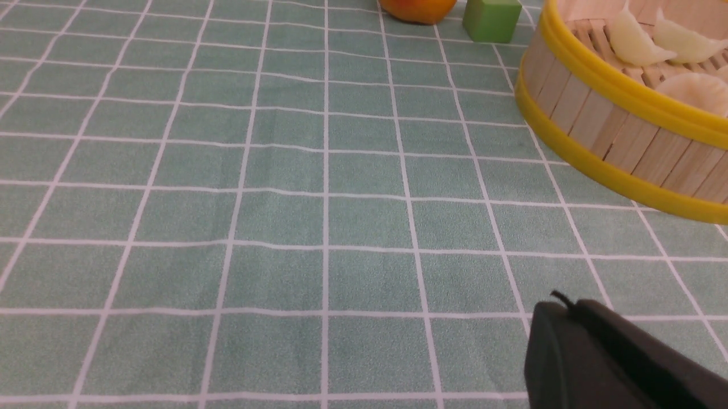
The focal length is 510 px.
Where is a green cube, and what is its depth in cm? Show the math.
Position in the image: (486, 30)
Opposite edges: (462, 21), (517, 21)
Span in the image = 517 - 462 = 55 px
True span ≈ 4.6 cm
Depth = focal length · true span / span in the image = 510 · 4.6 / 55 = 42.7 cm
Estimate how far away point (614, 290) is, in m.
0.267
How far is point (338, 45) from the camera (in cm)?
41.1
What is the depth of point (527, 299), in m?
0.256
